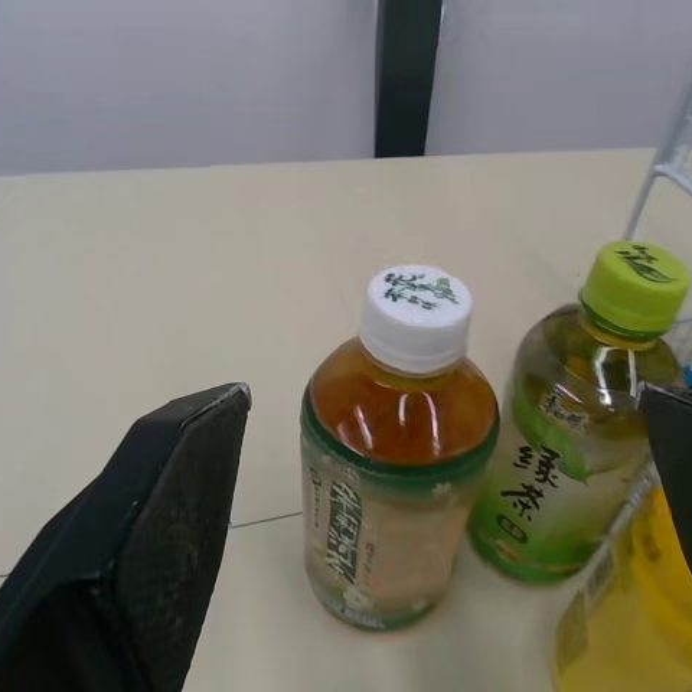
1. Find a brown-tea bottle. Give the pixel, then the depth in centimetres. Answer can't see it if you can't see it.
(398, 447), 16.4 cm
